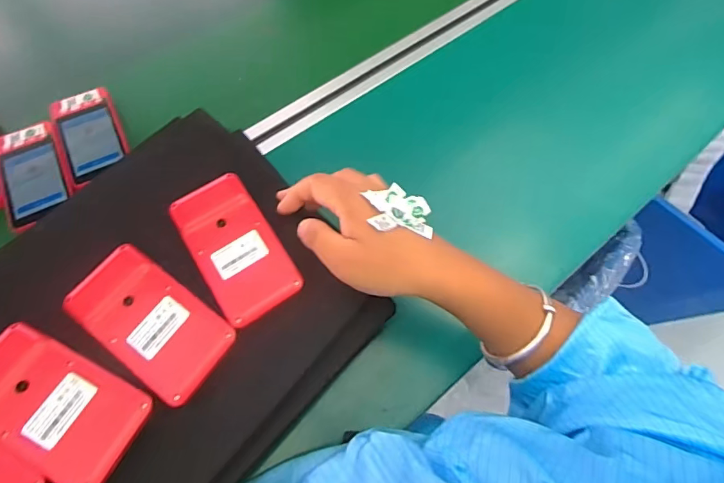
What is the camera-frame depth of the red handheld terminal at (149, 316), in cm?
33.4
